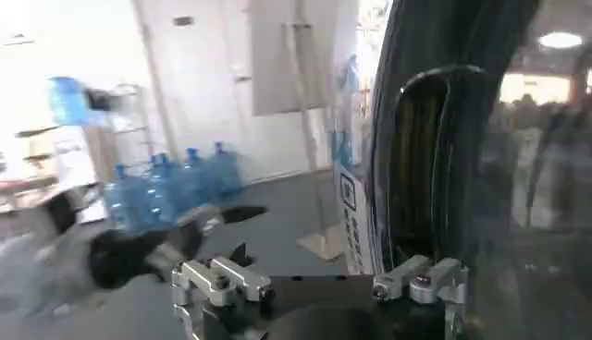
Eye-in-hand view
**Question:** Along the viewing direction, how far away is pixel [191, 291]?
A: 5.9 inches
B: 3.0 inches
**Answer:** A

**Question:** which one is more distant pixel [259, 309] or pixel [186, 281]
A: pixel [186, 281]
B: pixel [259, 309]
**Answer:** A

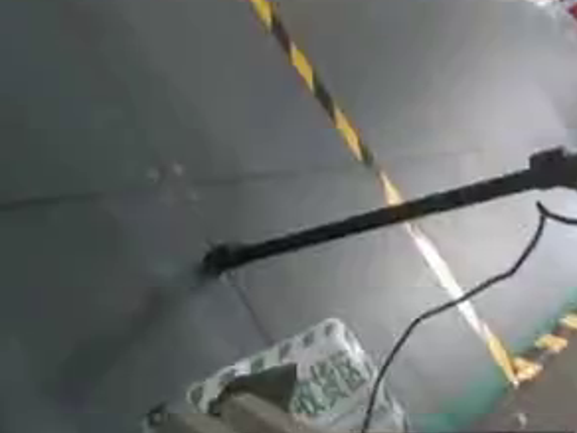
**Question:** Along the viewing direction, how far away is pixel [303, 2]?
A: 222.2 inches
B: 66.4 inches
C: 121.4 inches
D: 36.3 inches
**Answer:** B

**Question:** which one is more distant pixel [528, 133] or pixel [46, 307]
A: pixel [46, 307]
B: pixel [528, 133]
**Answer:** B

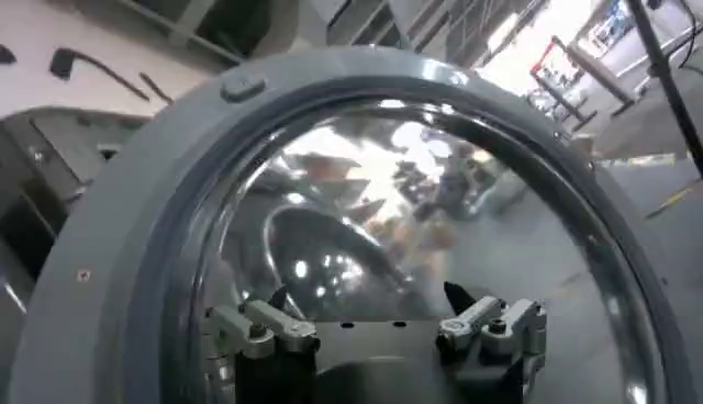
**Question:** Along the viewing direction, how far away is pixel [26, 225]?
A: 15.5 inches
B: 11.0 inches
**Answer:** A

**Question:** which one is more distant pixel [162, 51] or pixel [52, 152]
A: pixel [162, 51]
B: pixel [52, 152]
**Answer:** A

